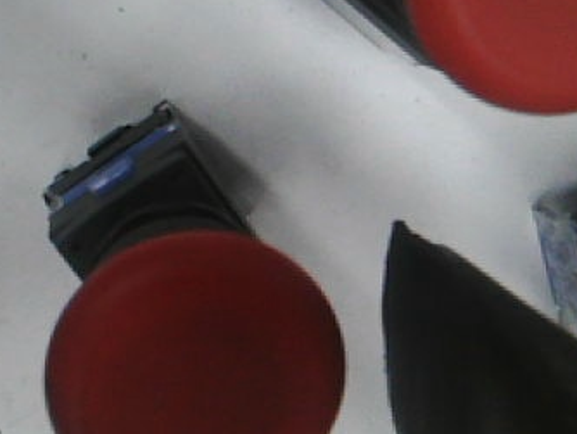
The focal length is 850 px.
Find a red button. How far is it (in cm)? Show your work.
Pixel: (194, 358)
Opposite edges: (47, 374), (342, 374)
Size in the image = 342 - 47 = 295 px
Physical size: about 3.8 cm
Depth = focal length * physical size / size in the image = 850 * 3.8 / 295 = 10.9 cm
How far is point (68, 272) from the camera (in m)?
0.18
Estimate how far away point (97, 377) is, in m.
0.10
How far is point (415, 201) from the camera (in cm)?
18.7
